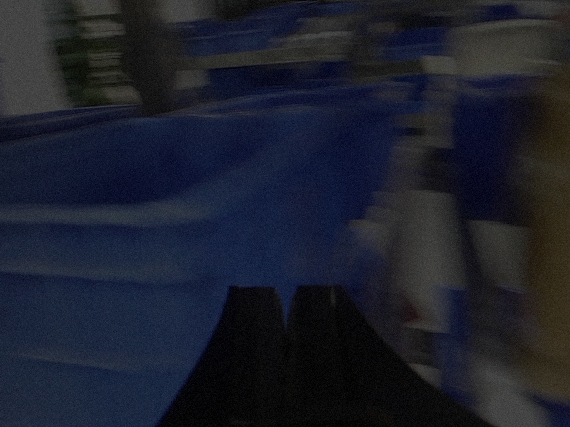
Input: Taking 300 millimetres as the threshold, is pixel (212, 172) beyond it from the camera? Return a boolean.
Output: true
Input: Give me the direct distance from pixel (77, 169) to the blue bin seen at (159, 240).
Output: 390 millimetres
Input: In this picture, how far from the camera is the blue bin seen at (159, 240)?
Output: 184 millimetres
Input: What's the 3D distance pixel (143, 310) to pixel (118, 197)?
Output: 415 millimetres
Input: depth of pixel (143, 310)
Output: 201 millimetres
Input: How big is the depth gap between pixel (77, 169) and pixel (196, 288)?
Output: 325 millimetres
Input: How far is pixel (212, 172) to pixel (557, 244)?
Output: 457 millimetres
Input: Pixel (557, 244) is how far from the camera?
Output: 245 millimetres
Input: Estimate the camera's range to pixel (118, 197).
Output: 584 millimetres
